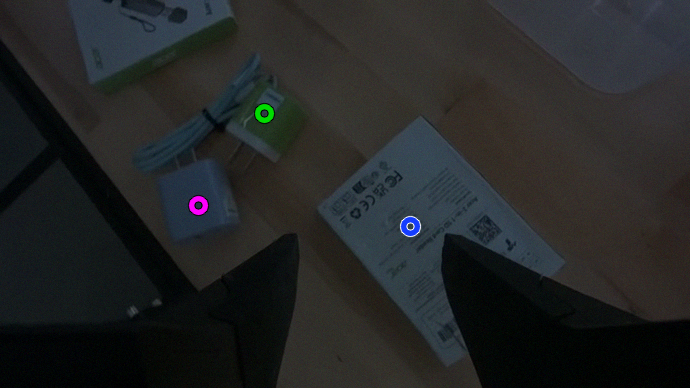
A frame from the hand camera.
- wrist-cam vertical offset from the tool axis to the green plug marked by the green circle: 28 millimeters up
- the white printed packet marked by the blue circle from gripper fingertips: 97 millimeters
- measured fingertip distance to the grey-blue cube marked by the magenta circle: 142 millimeters
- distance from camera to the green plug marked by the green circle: 208 millimeters
